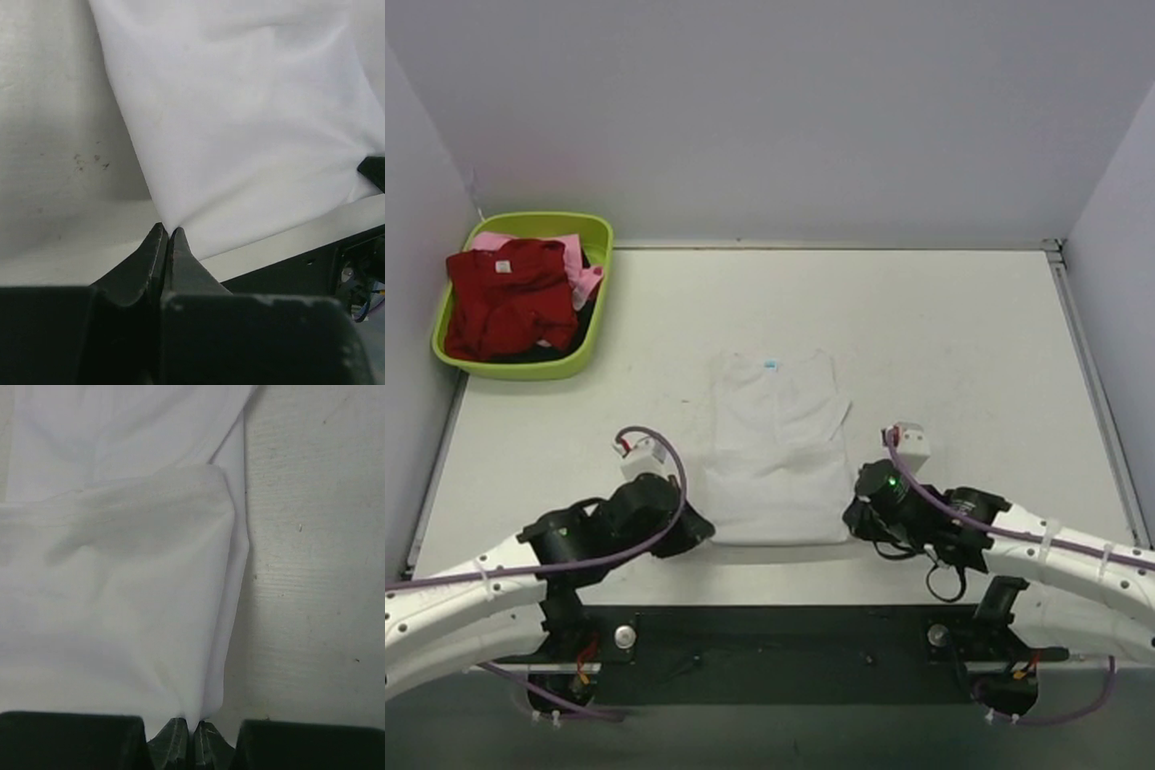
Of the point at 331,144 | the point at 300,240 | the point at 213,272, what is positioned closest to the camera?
the point at 331,144

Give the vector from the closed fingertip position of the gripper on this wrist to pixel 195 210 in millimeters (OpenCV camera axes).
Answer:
(12, -10, 11)

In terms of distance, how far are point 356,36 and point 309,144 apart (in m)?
0.156

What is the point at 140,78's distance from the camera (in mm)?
176

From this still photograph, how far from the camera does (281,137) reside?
0.227 metres

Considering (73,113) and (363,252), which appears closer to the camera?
(73,113)

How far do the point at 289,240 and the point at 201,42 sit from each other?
21.9 cm

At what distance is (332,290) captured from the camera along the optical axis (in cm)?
42.1

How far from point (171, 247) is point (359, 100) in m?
0.229

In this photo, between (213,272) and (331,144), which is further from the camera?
(213,272)

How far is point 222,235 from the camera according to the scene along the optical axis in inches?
6.92

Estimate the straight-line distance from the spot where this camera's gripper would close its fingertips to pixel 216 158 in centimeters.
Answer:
6.5

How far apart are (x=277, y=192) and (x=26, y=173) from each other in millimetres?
154

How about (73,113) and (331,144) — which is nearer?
(73,113)

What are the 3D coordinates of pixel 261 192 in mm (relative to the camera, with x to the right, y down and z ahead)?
(44, 0, 204)

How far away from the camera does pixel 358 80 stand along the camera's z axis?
0.893 ft

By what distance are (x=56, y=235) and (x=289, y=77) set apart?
0.196m

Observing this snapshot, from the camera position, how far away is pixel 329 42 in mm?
261

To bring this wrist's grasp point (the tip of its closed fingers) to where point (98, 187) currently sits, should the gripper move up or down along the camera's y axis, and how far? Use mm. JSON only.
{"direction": "up", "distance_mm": 22}

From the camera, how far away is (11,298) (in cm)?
3.2

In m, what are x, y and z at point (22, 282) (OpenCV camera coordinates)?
(-0.099, 0.052, 0.178)

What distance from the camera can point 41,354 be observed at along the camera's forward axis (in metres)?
0.029

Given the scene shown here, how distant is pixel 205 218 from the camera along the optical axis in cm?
16.7

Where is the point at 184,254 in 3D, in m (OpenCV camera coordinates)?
(-0.003, 0.020, 0.103)

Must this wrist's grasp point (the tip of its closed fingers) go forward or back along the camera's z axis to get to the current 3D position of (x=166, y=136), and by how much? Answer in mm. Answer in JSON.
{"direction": "forward", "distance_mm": 33}

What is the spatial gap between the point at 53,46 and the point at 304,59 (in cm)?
18.2

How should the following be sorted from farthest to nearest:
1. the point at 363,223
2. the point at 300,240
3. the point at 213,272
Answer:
the point at 363,223
the point at 300,240
the point at 213,272
